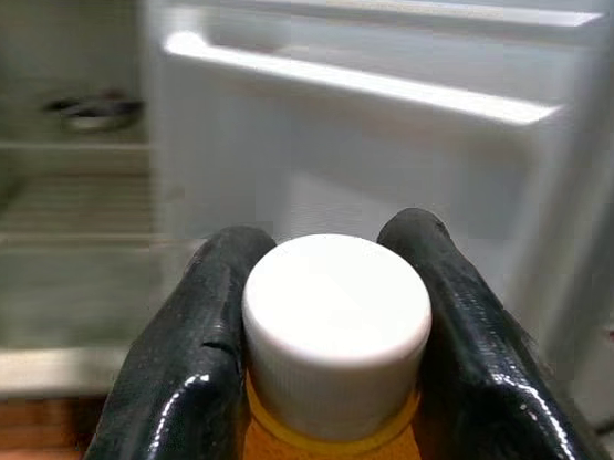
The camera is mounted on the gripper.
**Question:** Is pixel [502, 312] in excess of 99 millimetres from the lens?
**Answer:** No

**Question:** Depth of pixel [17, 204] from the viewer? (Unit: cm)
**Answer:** 79.5 centimetres

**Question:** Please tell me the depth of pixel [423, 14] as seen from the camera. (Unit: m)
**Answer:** 0.229 metres

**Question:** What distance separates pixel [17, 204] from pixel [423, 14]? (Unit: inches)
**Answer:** 32.2 inches

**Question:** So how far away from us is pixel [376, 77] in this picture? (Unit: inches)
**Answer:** 10.3 inches

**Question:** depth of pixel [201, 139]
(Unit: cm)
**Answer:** 43.5 centimetres

